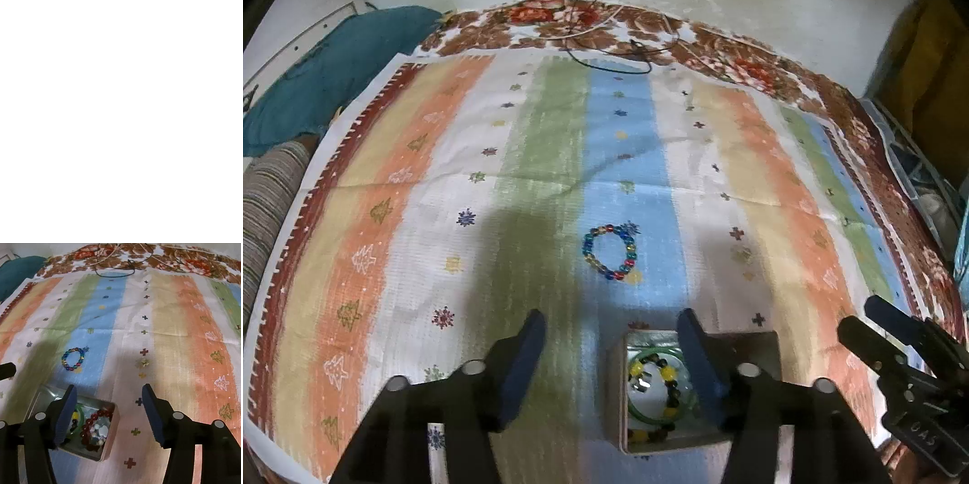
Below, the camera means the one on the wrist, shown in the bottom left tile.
**Question:** How far is the small box at (x=109, y=437) from me, looking through this camera?
**Answer:** 19.1 cm

**Question:** How far is point (x=155, y=456) from me, looking through this camera?
**Answer:** 20.2 cm

**Question:** How far is point (x=197, y=354) from me, looking through this camera?
**Answer:** 30.6 cm

**Question:** How far is point (x=48, y=376) from me, looking through this camera?
**Answer:** 30.6 cm

**Question:** How far is point (x=46, y=354) from me, looking through this camera?
**Answer:** 34.3 cm

